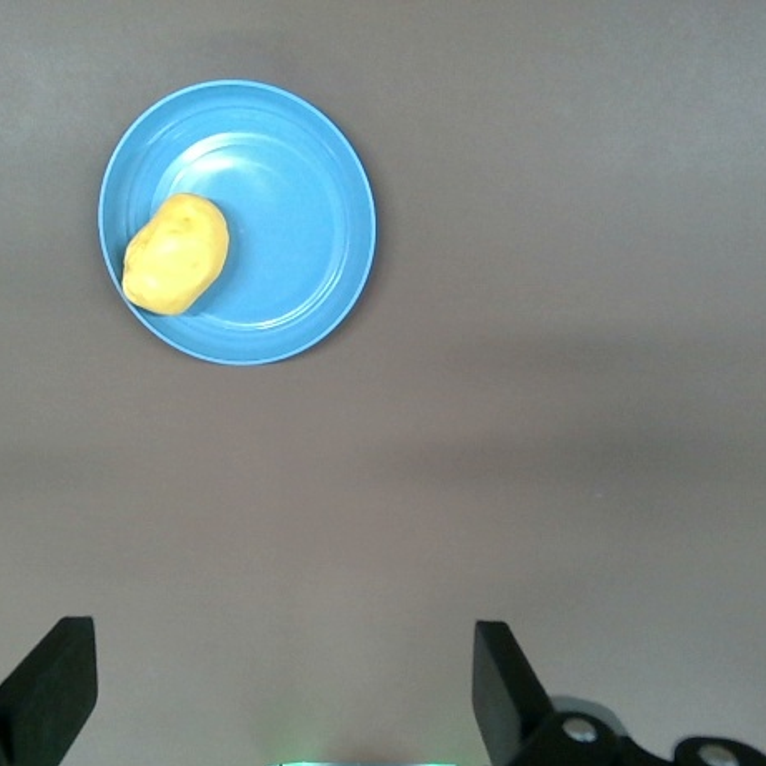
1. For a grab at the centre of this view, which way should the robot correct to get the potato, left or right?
left
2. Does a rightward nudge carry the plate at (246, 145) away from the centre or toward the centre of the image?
toward the centre
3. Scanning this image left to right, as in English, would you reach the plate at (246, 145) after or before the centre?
before
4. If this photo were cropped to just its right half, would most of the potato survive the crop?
no
